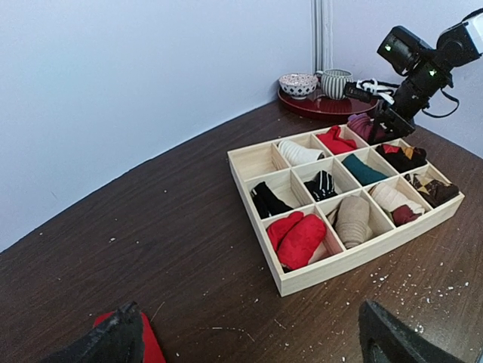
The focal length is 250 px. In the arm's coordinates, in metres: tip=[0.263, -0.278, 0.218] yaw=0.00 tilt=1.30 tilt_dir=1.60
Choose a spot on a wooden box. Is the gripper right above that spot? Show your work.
Wooden box: pixel (257, 162)
Spot straight below the gripper: below the picture
Error right in the picture ≈ -0.009 m
Error up in the picture ≈ 0.358 m
Picture right, in the arm's axes = (cos(yaw), sin(yaw)) = (cos(0.00), sin(0.00)) = (1.000, 0.000)
Picture up, in the arm's axes = (-sin(yaw), cos(yaw)) = (0.000, 1.000)
Move = error right · picture right + error up · picture up = -0.009 · (1.000, 0.000) + 0.358 · (0.000, 1.000) = (-0.009, 0.358) m
New position = tip + move = (0.263, -0.278) + (-0.009, 0.358) = (0.254, 0.080) m
Distance to move = √((-0.009)² + 0.358²) = 0.358 m
Lined up (within 0.02 m)? 0.358 ≥ 0.02, so no
